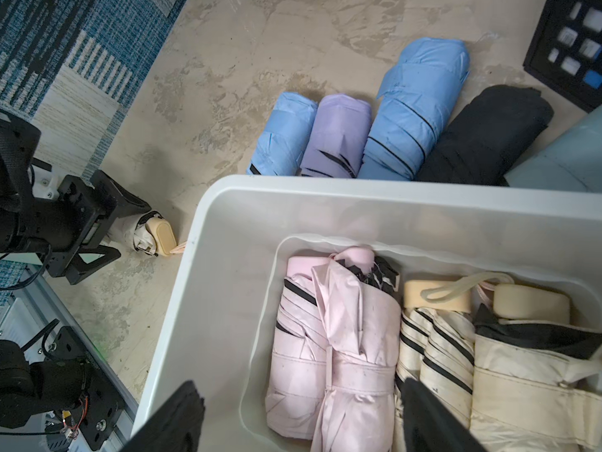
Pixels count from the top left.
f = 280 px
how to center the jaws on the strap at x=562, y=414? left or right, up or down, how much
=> Right by 16.5 centimeters, then down by 8.4 centimeters.
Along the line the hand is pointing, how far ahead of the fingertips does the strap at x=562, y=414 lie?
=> 5.2 centimeters.
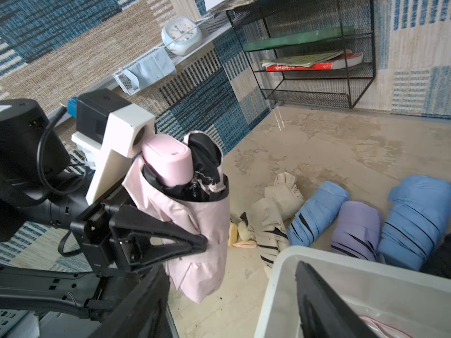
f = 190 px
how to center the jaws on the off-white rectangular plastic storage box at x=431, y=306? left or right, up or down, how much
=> Right by 21.9 centimeters, then down by 13.4 centimeters.
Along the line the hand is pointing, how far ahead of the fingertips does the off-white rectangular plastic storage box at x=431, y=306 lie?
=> 6.3 centimeters.
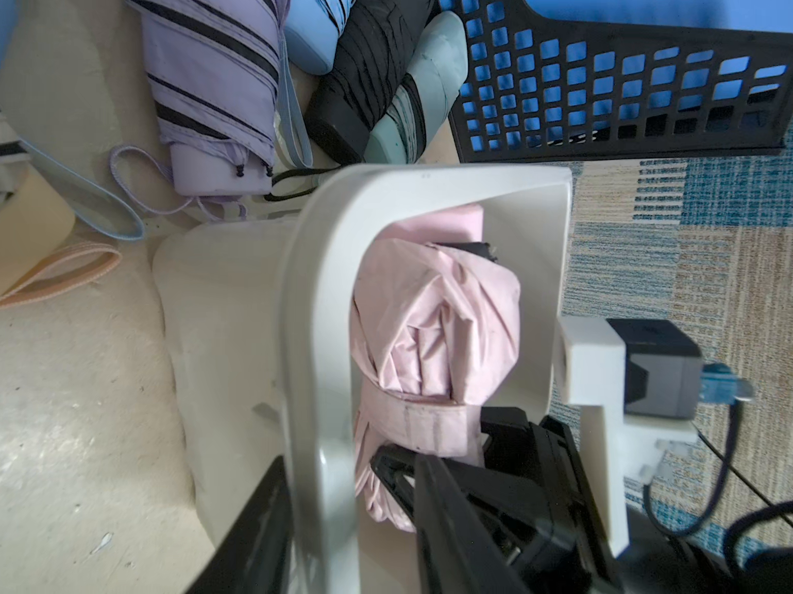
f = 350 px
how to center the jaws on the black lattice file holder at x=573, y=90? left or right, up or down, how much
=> Right by 19.9 centimeters, then up by 8.7 centimeters.
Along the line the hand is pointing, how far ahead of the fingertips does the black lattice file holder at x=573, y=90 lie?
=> 29.6 centimeters.
